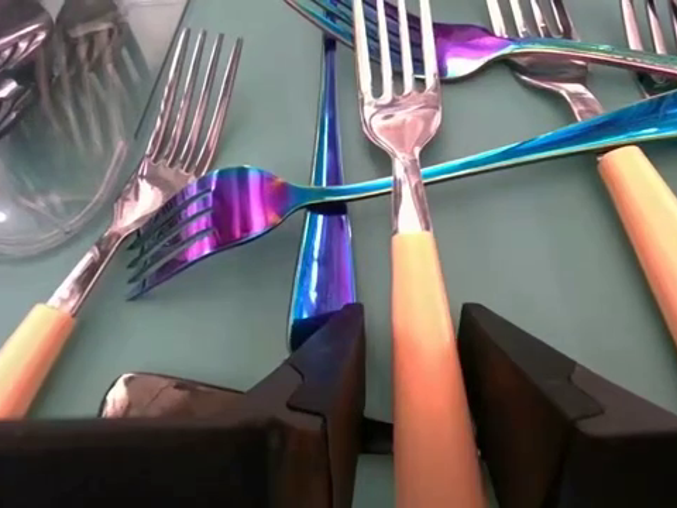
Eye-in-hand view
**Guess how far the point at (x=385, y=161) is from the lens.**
5.1 inches

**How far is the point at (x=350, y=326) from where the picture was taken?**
3.5 inches

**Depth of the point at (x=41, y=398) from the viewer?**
4.8 inches

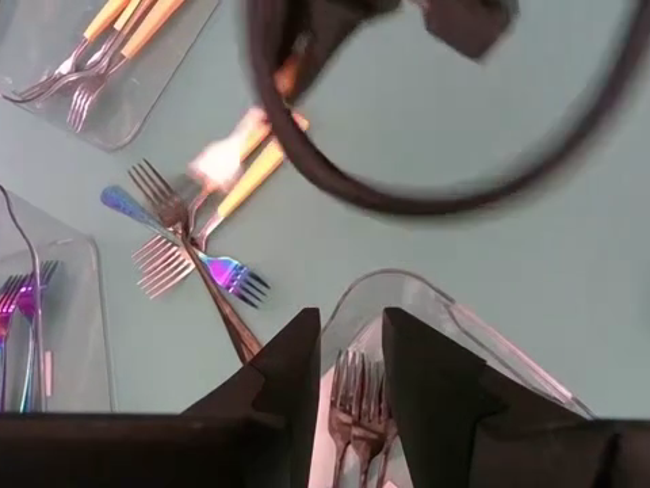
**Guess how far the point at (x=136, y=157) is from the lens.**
16.3 inches

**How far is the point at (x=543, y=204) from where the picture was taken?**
13.4 inches

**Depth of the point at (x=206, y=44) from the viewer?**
16.9 inches

